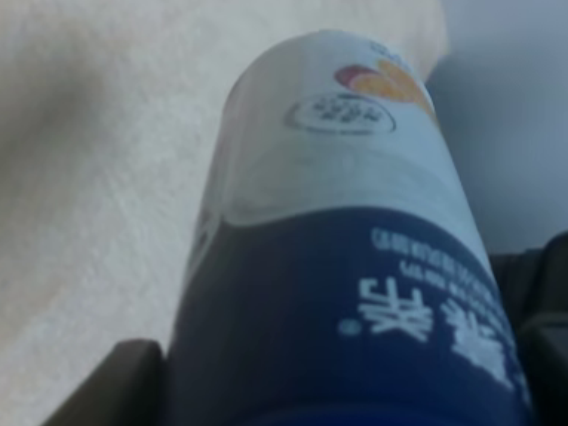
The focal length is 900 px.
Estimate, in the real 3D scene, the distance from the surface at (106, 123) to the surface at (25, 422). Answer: Close to 12.9cm.
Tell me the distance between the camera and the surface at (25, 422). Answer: 36.0cm.
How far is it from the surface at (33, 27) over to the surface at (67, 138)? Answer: Roughly 4.8cm.
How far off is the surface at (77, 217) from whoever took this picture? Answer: Maybe 38.6cm.
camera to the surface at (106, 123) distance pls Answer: Somewhere near 39.9cm.
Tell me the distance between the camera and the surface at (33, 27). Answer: Looks like 36.3cm.
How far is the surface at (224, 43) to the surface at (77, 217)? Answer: About 14.3cm, straight-line.
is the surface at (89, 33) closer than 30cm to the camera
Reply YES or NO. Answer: NO
